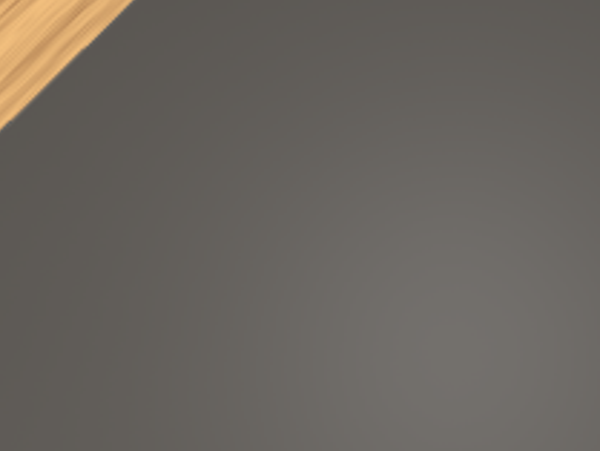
The z-distance from the camera to point column 325, row 397 is 22.0 centimetres.
A string stretched from point column 242, row 311 to point column 142, row 394 would measure 2.1 centimetres.
From point column 325, row 397 to point column 529, row 271 it is 4.0 centimetres.
